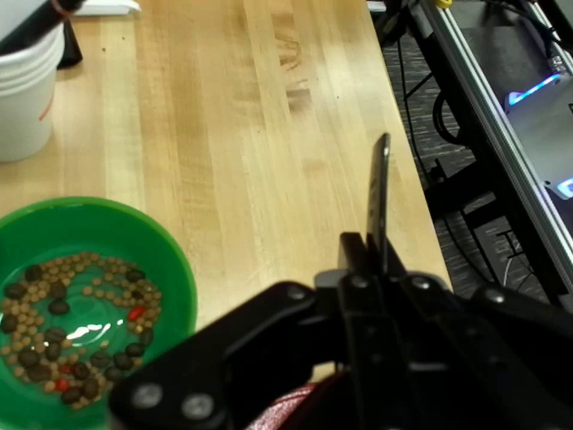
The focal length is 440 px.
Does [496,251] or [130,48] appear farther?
[496,251]

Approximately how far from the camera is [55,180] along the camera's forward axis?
300 millimetres

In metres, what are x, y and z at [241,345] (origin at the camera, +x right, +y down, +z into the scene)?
(-0.010, 0.029, 0.097)

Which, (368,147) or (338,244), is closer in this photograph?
(338,244)

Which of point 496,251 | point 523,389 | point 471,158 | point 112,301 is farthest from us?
point 471,158

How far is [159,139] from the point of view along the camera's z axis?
34.1 cm

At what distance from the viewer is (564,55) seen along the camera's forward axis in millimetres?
775

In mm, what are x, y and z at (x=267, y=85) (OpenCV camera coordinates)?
(-18, -119, 401)

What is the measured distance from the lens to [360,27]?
0.482 metres

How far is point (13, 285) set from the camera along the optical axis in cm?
25.3

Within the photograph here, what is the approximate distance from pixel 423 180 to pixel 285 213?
5.188 feet

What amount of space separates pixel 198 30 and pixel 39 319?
275mm

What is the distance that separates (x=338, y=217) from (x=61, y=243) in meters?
0.212

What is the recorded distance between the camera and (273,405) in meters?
0.111

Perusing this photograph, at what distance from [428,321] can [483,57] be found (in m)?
0.754

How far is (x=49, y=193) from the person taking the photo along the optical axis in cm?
29.5

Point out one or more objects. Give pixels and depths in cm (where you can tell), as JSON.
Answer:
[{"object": "green bowl", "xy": [70, 239], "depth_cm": 27.0}, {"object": "black ladle", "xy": [378, 197]}]

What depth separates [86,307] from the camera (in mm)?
264
